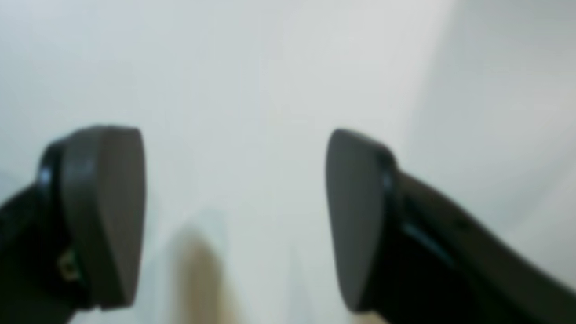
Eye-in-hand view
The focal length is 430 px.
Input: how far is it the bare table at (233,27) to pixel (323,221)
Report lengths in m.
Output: Roughly 0.077m in a straight line.
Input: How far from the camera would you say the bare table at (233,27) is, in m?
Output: Roughly 0.154m from the viewpoint.
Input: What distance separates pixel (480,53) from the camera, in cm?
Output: It's about 18.2cm away.
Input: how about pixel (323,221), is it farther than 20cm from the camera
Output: No.
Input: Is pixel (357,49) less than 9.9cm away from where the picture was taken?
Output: No.
